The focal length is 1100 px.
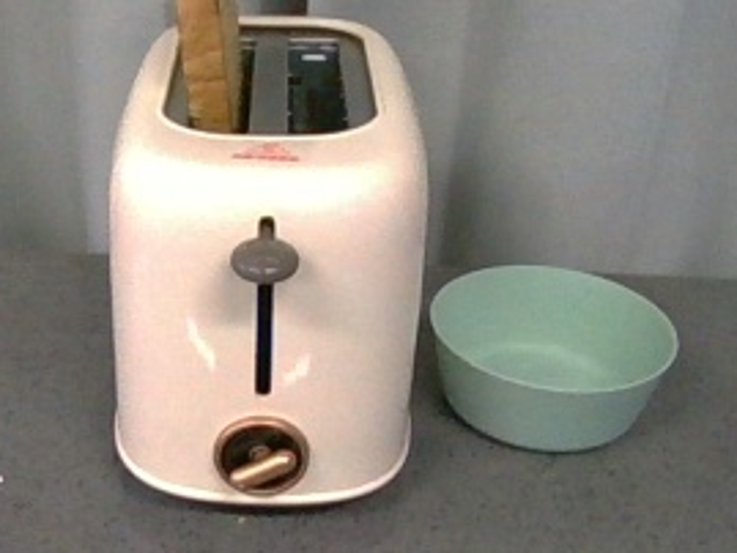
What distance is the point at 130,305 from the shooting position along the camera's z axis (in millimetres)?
432

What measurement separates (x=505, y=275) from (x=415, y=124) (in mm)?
169

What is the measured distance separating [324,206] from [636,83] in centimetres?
30.8

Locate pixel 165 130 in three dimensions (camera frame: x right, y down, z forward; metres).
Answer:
(-0.080, -0.057, 0.433)

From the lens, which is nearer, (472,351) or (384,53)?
(384,53)

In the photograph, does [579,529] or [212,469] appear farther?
[579,529]

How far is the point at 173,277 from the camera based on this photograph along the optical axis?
0.414m

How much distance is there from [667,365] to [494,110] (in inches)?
8.28

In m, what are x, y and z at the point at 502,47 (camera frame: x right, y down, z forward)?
(0.074, -0.129, 0.657)

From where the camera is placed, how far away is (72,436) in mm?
522

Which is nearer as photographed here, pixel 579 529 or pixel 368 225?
pixel 368 225

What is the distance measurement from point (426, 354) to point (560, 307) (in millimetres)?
77

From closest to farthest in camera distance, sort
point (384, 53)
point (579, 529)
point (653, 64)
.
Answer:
point (579, 529)
point (384, 53)
point (653, 64)

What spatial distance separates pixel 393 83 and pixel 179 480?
20.0 centimetres

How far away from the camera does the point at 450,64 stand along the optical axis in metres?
0.660

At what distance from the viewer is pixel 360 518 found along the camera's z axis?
48.4 cm

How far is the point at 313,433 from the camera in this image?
0.445m

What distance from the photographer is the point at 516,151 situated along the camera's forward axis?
68.4cm

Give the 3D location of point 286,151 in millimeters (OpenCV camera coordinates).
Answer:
(-32, -46, 419)

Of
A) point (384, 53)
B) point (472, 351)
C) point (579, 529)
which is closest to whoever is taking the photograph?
point (579, 529)

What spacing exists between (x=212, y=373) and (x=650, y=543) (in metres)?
0.209

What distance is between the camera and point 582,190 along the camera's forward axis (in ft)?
2.261

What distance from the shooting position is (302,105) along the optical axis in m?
0.490
